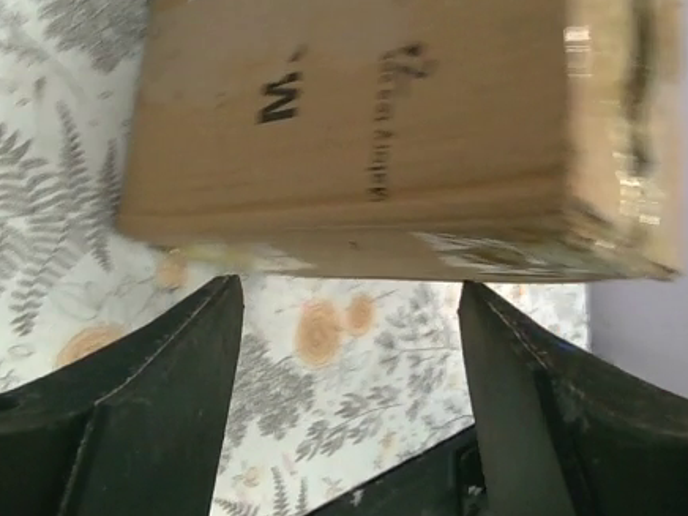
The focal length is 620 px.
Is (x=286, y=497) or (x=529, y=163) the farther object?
(x=286, y=497)

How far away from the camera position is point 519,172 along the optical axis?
0.15 meters

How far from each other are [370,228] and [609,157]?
0.07 m

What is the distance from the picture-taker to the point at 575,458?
0.07 metres

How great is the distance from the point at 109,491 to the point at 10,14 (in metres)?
0.24

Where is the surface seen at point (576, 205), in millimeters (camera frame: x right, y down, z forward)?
(57, -13, 149)

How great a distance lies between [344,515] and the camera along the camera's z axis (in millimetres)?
417

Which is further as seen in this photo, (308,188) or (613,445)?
(308,188)

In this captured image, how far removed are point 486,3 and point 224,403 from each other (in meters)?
0.12

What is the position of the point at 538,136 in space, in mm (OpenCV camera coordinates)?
(49, -31, 153)

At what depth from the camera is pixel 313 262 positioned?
0.848 feet

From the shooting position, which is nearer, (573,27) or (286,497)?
(573,27)

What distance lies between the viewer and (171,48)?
0.902 ft

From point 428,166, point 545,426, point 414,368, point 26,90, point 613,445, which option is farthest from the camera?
point 414,368

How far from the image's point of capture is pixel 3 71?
249 millimetres

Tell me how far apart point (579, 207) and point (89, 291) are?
0.22 meters

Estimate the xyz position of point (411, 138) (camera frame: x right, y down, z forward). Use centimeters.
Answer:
(2.0, -3.5, 17.9)

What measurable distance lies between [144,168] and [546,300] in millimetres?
507

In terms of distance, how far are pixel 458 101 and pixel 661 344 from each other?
706 mm

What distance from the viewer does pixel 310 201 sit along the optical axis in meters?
0.20

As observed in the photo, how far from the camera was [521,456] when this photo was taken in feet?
0.31

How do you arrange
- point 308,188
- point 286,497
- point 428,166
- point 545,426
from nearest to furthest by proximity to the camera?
point 545,426, point 428,166, point 308,188, point 286,497

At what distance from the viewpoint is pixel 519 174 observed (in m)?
0.15
